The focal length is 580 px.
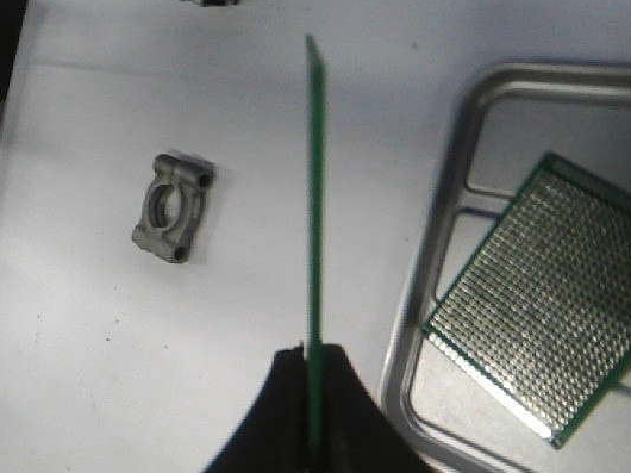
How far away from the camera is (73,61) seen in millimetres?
403

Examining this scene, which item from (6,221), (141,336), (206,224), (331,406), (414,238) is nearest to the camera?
(331,406)

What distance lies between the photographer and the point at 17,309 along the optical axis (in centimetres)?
42.2

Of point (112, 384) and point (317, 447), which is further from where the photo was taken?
point (112, 384)

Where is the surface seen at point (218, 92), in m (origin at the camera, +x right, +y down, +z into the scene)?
(-0.052, -0.076, 0.310)

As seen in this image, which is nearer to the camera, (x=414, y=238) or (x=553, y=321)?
(x=553, y=321)

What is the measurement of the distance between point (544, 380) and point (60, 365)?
1.006 feet

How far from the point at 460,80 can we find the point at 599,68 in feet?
0.168

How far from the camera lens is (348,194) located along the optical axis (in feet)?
0.834

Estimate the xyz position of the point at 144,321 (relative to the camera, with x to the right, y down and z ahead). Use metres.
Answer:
(-0.097, 0.048, 0.331)

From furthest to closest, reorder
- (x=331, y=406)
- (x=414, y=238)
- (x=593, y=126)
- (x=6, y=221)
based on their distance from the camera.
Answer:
(x=6, y=221), (x=414, y=238), (x=593, y=126), (x=331, y=406)

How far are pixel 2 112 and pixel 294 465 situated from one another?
47.4 centimetres

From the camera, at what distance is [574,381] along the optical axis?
0.191 metres

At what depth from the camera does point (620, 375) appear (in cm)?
18.4

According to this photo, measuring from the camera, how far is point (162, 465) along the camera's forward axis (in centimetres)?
31.2

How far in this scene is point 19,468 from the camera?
40.3 cm

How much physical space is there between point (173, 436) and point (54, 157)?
0.217 meters

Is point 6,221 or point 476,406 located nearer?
point 476,406

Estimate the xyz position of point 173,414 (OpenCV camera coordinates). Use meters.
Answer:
(-0.075, 0.094, 0.310)

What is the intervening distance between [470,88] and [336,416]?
159mm

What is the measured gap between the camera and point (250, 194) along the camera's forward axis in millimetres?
289

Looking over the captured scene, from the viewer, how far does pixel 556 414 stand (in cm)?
19.3

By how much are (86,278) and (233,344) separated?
138mm
